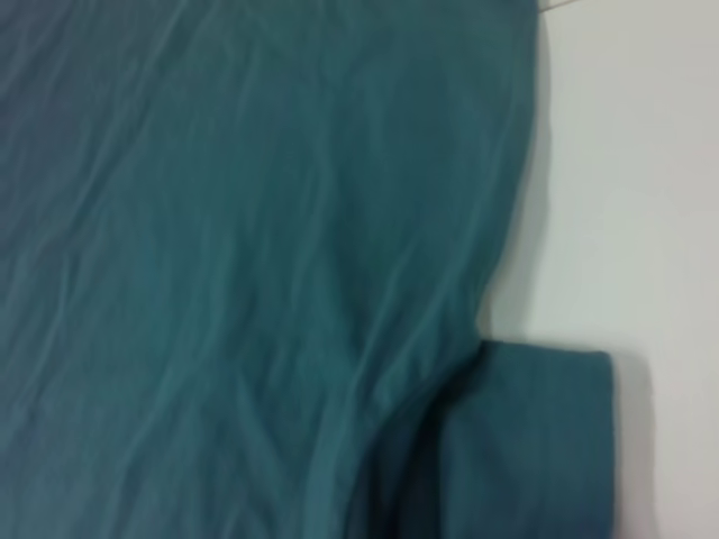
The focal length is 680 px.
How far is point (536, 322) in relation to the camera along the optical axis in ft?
0.802

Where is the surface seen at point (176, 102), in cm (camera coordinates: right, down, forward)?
(-10.9, -9.8, 39.5)

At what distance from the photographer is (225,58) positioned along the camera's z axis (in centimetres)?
39.5

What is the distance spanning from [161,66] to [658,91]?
0.289m

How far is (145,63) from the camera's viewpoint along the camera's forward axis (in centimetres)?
42.9

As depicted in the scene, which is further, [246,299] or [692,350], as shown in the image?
[246,299]

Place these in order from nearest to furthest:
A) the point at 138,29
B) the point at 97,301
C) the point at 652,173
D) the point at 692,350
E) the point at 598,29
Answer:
the point at 692,350
the point at 652,173
the point at 598,29
the point at 97,301
the point at 138,29

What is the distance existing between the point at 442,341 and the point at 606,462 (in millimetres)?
66

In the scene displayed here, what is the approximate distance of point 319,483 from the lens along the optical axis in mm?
243

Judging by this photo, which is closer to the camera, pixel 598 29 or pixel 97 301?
pixel 598 29

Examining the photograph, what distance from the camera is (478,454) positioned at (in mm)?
226

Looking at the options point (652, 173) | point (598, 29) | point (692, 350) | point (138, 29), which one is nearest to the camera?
point (692, 350)

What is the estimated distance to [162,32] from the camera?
43.7 centimetres

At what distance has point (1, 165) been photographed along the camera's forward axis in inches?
17.64

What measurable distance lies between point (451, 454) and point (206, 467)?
103 mm

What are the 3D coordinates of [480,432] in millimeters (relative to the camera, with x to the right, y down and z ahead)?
(38, 54, 229)

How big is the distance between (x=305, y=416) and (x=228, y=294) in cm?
7.6

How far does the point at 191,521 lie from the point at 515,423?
130 mm

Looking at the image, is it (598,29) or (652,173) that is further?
(598,29)

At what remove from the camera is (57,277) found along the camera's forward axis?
0.369m

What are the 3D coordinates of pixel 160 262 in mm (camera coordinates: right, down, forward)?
(-103, -5, 340)

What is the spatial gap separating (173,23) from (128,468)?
0.283 metres

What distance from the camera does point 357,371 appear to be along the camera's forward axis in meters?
0.258
